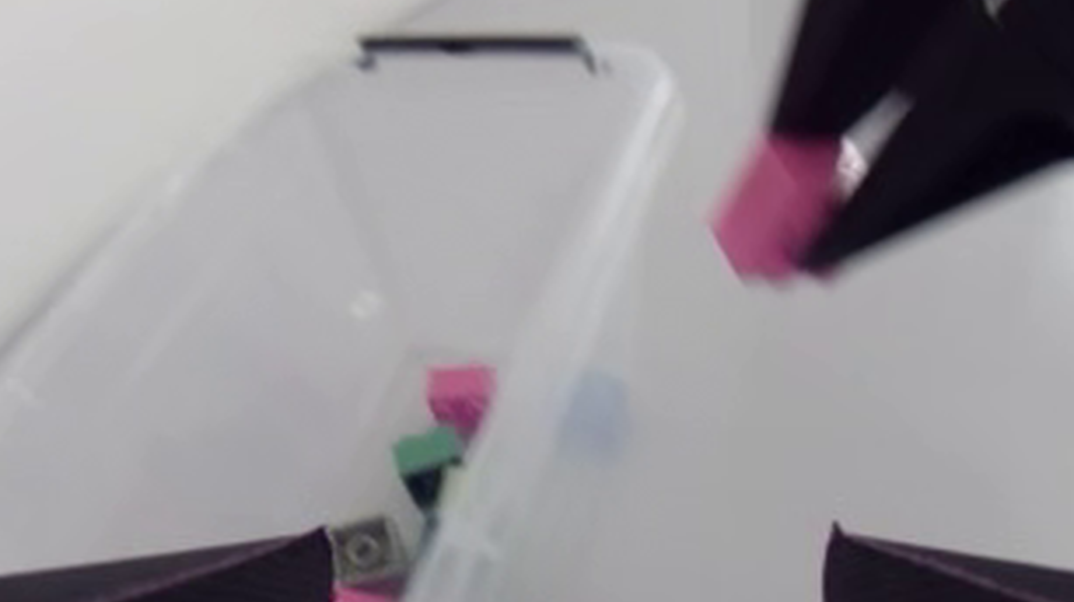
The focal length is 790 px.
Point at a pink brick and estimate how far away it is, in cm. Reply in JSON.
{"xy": [774, 211], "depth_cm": 18.1}
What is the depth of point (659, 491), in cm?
37.4
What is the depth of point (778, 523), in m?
0.354
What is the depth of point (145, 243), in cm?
28.0
